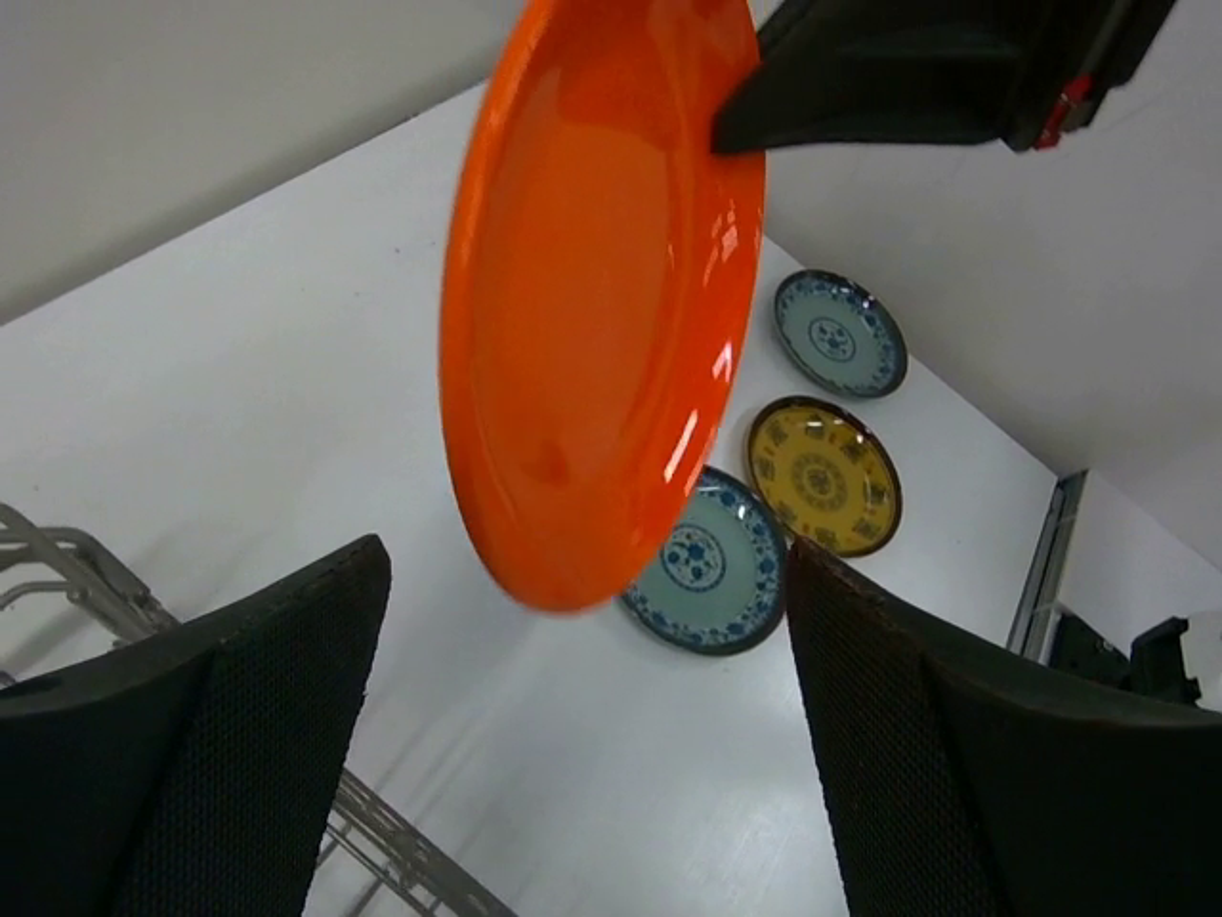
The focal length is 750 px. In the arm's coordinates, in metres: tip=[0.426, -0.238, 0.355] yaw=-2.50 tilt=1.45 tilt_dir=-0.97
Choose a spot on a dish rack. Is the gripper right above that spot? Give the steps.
Dish rack: at (434, 877)
Spot straight below the gripper: (553, 586)
Offset right in the picture ~ 0.023 m (measured parallel to the ground, though from here the point appears left of the landing spot)
Offset up in the picture ~ -0.040 m
Picture right, in the arm's axes = (cos(yaw), sin(yaw)) = (cos(-2.50), sin(-2.50)) = (-0.801, -0.598)
Picture up, in the arm's axes = (-sin(yaw), cos(yaw)) = (0.598, -0.801)
Move = offset right * picture right + offset up * picture up = 0.023 * (-0.801, -0.598) + (-0.040) * (0.598, -0.801) = (-0.042, 0.018) m
Goal = tip + move = (0.426, -0.238) + (-0.042, 0.018) = (0.384, -0.220) m
Length of the move = sqrt((-0.042)**2 + 0.018**2) = 0.046 m
Lined up (within 0.02 m)? 0.046 >= 0.02, so no
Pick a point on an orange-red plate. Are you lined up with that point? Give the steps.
Orange-red plate: at (604, 253)
Spot straight below the gripper: (553, 586)
Offset right in the picture ~ 0.003 m
Offset up in the picture ~ 0.080 m
Picture right, in the arm's axes = (cos(yaw), sin(yaw)) = (cos(-2.50), sin(-2.50)) = (-0.801, -0.598)
Picture up, in the arm's axes = (-sin(yaw), cos(yaw)) = (0.598, -0.801)
Move = offset right * picture right + offset up * picture up = 0.003 * (-0.801, -0.598) + 0.080 * (0.598, -0.801) = (0.045, -0.066) m
Goal = tip + move = (0.426, -0.238) + (0.045, -0.066) = (0.471, -0.304) m
Length of the move = sqrt(0.045**2 + (-0.066)**2) = 0.080 m
Lined up (within 0.02 m)? 0.080 >= 0.02, so no
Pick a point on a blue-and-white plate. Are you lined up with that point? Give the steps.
Blue-and-white plate: at (707, 593)
Spot straight below the gripper: (553, 586)
Offset right in the picture ~ 0.196 m
Offset up in the picture ~ 0.149 m
Picture right, in the arm's axes = (cos(yaw), sin(yaw)) = (cos(-2.50), sin(-2.50)) = (-0.801, -0.598)
Picture up, in the arm's axes = (-sin(yaw), cos(yaw)) = (0.598, -0.801)
Move = offset right * picture right + offset up * picture up = 0.196 * (-0.801, -0.598) + 0.149 * (0.598, -0.801) = (-0.068, -0.237) m
Goal = tip + move = (0.426, -0.238) + (-0.068, -0.237) = (0.358, -0.475) m
Length of the move = sqrt((-0.068)**2 + (-0.237)**2) = 0.247 m
Lined up (within 0.02 m)? 0.247 >= 0.02, so no
